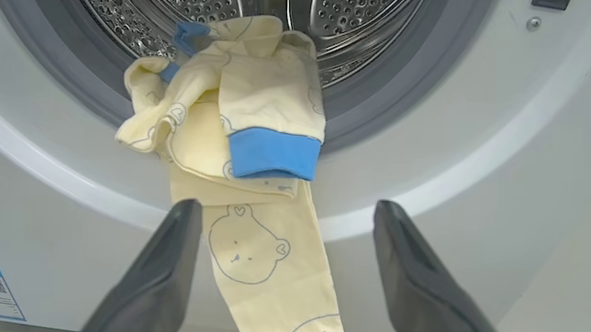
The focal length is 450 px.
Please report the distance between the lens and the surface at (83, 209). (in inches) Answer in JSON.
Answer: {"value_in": 14.7}
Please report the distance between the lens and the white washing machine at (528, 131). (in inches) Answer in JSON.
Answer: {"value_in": 12.1}
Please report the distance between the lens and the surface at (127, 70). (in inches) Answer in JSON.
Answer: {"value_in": 14.6}
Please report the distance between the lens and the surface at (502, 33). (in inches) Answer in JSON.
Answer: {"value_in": 11.1}
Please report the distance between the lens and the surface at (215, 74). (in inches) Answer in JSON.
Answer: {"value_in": 13.7}
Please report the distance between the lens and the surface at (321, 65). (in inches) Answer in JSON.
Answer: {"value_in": 15.2}
